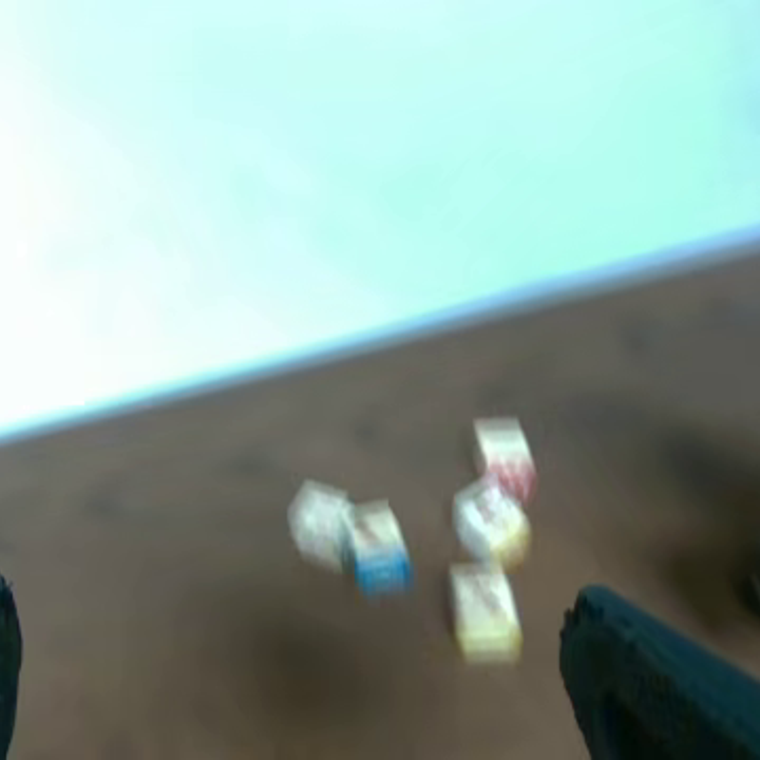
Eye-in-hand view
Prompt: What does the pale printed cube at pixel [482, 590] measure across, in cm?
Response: ~3.3 centimetres.

